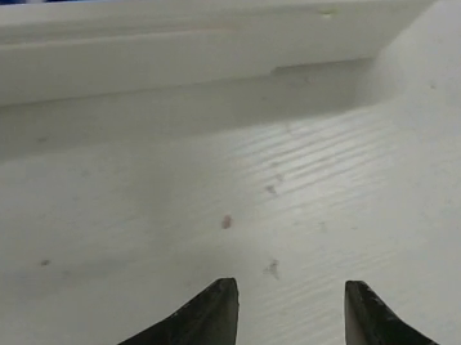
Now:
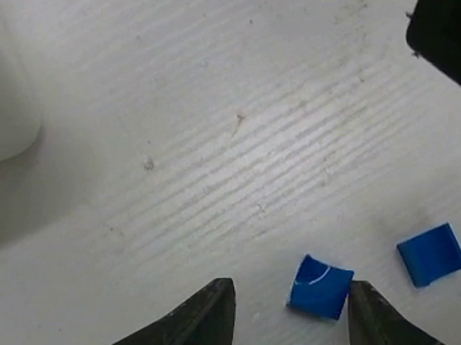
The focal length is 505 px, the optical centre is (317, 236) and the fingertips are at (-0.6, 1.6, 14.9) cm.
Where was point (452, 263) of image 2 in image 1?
out of view
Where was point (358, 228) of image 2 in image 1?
out of view
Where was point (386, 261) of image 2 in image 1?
out of view
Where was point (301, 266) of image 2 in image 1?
out of view
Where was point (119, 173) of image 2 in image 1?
[415, 86]
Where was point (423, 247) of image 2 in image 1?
out of view
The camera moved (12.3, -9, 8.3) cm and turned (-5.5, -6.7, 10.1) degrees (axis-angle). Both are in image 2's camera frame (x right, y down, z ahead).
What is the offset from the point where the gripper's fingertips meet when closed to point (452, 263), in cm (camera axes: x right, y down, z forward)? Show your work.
Match in image 1: out of view, so can't triangulate
Estimated depth ≈ 16.1 cm
Right of the camera = (x − centre x) × depth / focal length = (452 − 317) × 16.1 / 505 = 4.3 cm
Down from the camera = (y − centre y) × depth / focal length = (263 − 236) × 16.1 / 505 = 0.9 cm
From the fingertips = (right, down, depth) − fingertips = (4.3, 0.9, 16.1) − (-0.6, 1.6, 14.9) = (4.9, -0.7, 1.2) cm
If I closed now, would that point be between the fingertips? maybe
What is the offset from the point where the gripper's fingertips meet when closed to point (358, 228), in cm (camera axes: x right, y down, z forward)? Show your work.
Match in image 1: out of view, so can't triangulate
Estimated depth ≈ 16.5 cm
Right of the camera = (x − centre x) × depth / focal length = (358 − 317) × 16.5 / 505 = 1.3 cm
Down from the camera = (y − centre y) × depth / focal length = (228 − 236) × 16.5 / 505 = -0.3 cm
From the fingertips = (right, down, depth) − fingertips = (1.3, -0.3, 16.5) − (-0.6, 1.6, 14.9) = (1.9, -1.9, 1.6) cm
If I closed now, would that point be between the fingertips? no
